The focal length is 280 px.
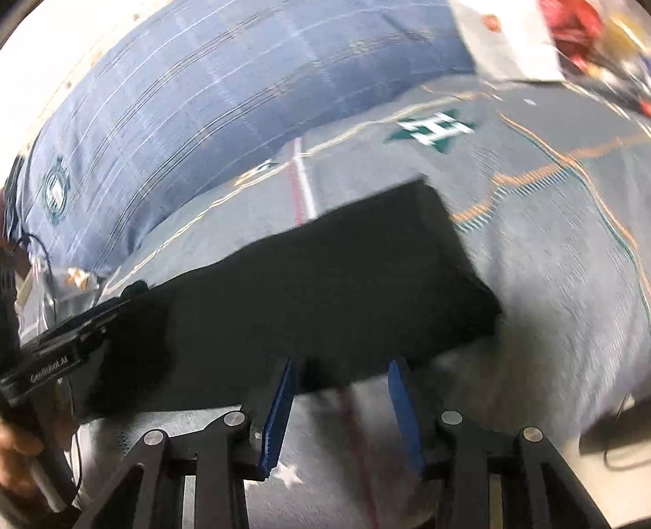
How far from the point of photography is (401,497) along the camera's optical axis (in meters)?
0.089

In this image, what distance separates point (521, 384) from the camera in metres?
0.095

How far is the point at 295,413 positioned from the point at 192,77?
545mm

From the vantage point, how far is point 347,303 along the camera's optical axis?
0.500 ft

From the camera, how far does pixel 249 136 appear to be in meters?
0.452

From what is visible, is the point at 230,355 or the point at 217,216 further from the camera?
the point at 217,216

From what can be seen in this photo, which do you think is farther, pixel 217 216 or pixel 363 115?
pixel 363 115

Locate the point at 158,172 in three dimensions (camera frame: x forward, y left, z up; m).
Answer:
(0.447, 0.321, 0.185)

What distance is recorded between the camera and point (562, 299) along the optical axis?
0.108m

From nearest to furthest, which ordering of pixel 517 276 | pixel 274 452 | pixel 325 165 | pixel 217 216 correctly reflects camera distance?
pixel 274 452 < pixel 517 276 < pixel 325 165 < pixel 217 216

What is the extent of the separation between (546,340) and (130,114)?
66.7 centimetres

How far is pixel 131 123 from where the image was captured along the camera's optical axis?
399mm

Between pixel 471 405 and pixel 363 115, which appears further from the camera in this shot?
pixel 363 115

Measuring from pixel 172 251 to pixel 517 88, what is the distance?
1.703 feet

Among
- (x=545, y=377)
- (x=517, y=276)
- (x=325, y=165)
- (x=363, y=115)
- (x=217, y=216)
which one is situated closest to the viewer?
(x=545, y=377)

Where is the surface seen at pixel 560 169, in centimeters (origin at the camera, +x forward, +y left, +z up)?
(15.4, -18.4, 8.3)

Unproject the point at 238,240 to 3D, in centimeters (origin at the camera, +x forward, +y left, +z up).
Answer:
(25.3, 8.2, 2.3)

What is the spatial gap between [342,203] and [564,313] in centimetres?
17.5

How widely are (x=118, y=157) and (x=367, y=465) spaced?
629 millimetres

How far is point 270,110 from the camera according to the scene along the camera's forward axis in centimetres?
43.0

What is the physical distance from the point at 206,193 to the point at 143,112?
0.233 m

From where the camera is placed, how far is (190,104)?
405mm

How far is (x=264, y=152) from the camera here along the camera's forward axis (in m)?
0.475
